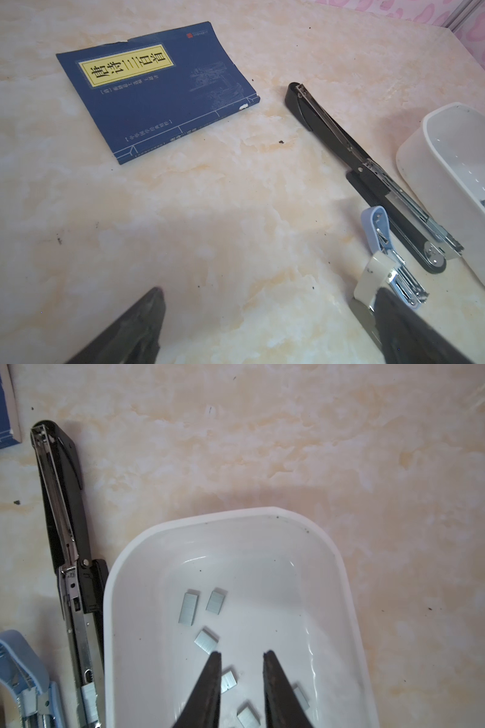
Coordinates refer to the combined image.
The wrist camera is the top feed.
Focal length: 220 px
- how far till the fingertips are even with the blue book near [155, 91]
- About 206 mm along the axis.
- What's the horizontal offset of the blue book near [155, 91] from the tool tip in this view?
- It comes to 126 mm to the left.
